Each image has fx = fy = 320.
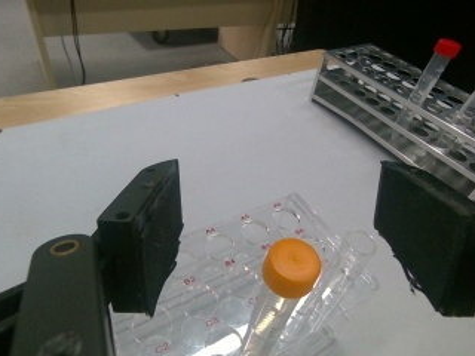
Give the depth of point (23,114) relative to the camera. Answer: 0.390 m
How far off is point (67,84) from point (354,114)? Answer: 1.638 m
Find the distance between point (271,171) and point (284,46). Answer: 1.693 m
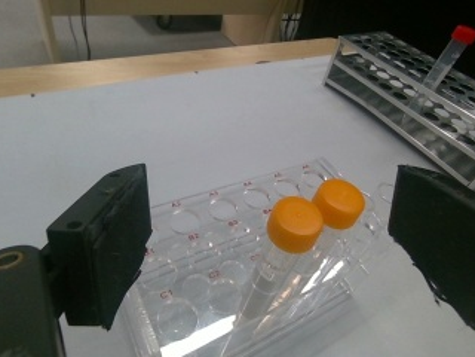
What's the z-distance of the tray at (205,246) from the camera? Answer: 0.170 m
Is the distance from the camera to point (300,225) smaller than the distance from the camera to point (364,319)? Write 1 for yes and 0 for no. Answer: 1
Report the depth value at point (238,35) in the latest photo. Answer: 2.145 m
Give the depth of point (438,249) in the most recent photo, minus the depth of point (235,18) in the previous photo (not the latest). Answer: -1.623 m
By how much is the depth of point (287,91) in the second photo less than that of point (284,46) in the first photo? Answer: 1.394 m
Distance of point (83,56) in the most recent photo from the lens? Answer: 1.703 m
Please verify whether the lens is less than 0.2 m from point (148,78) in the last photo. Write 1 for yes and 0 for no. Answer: 0
